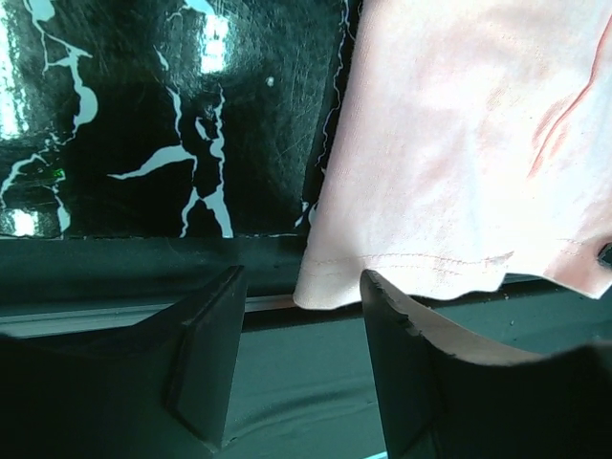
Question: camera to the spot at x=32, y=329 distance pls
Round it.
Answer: The range from the camera to the spot at x=32, y=329 is 12 cm.

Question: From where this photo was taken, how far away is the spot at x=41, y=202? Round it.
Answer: The spot at x=41, y=202 sits 10 cm from the camera.

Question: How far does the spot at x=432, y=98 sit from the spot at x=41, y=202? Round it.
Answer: The distance of the spot at x=41, y=202 from the spot at x=432, y=98 is about 12 cm.

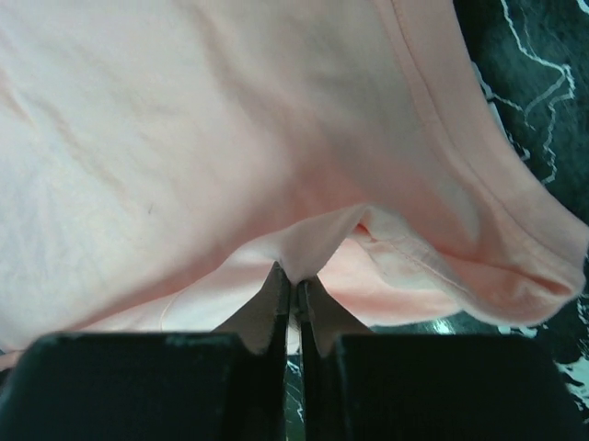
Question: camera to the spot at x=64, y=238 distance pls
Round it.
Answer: The range from the camera to the spot at x=64, y=238 is 31 cm.

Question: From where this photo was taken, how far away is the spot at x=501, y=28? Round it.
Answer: The spot at x=501, y=28 sits 14 cm from the camera.

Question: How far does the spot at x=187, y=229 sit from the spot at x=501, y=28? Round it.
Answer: The distance of the spot at x=501, y=28 from the spot at x=187, y=229 is about 21 cm.

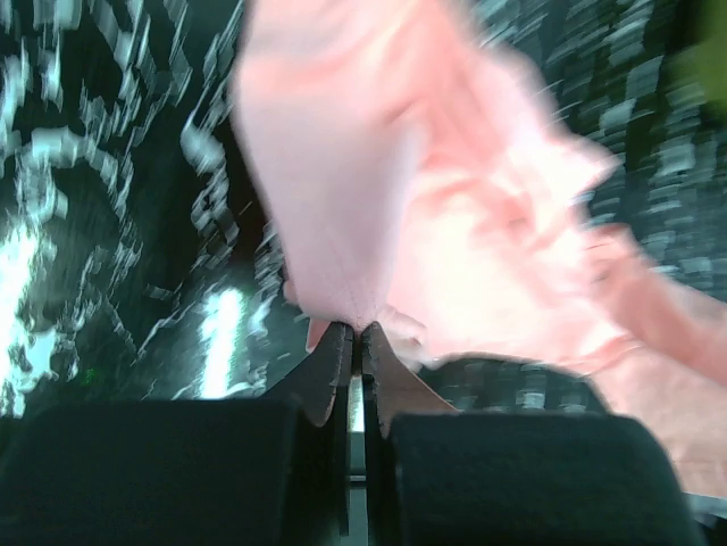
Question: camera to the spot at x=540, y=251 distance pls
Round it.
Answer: The range from the camera to the spot at x=540, y=251 is 37 cm.

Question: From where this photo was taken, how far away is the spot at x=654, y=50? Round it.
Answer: The spot at x=654, y=50 sits 49 cm from the camera.

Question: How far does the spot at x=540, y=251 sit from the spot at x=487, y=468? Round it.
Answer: The distance of the spot at x=487, y=468 from the spot at x=540, y=251 is about 36 cm.

